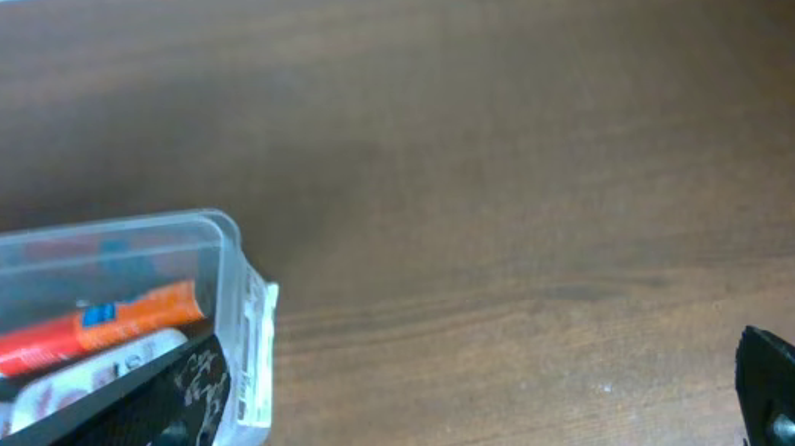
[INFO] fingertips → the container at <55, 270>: 13 inches
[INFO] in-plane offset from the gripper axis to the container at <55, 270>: left by 10 inches, down by 4 inches
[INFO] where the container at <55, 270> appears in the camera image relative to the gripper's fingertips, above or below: above
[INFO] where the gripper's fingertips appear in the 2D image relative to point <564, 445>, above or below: above
